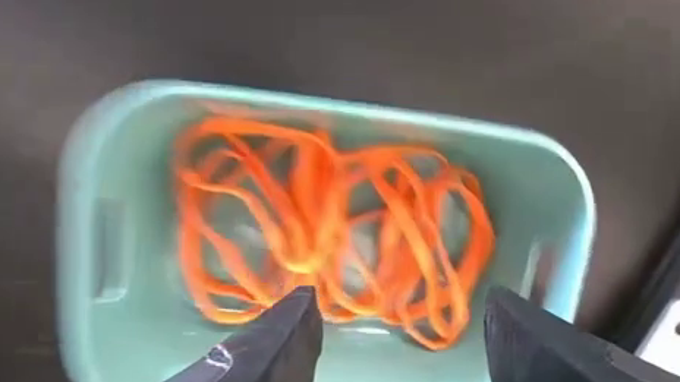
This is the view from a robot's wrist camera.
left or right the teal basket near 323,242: Left
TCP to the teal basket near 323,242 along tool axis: 2.7 in
